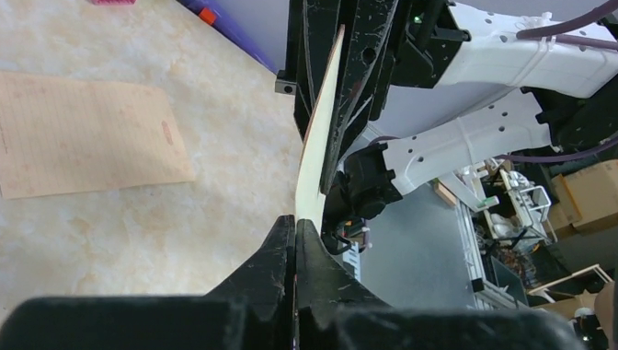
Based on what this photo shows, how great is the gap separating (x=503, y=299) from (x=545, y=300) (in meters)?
2.535

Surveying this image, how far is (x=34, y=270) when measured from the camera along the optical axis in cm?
33.5

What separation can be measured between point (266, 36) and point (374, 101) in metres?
0.552

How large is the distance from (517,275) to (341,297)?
3392mm

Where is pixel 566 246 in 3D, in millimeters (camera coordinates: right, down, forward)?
(2474, 686, 3872)

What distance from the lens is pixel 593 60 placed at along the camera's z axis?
0.387 m

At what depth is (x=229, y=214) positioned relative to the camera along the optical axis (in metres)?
0.519

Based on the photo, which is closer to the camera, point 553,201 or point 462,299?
point 462,299

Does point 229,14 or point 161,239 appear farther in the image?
point 229,14

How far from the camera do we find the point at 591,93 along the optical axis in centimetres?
41.9

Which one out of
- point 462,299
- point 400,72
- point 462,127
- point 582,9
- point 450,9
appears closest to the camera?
point 400,72

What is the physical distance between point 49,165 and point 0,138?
0.154ft

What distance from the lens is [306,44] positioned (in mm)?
230

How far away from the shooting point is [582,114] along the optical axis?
0.436 m

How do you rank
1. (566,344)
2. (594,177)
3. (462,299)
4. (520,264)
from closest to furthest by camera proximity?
(566,344) → (462,299) → (520,264) → (594,177)

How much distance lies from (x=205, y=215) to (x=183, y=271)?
79 millimetres

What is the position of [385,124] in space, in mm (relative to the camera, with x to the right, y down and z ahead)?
(177, -116, 933)

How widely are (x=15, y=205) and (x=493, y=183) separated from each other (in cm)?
318.4

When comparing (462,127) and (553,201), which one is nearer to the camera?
(462,127)

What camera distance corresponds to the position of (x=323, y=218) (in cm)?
62.5

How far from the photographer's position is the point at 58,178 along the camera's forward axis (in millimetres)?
384

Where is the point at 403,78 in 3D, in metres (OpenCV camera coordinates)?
(0.082, -0.083, 0.349)

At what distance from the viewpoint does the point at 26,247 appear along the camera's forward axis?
0.338 metres
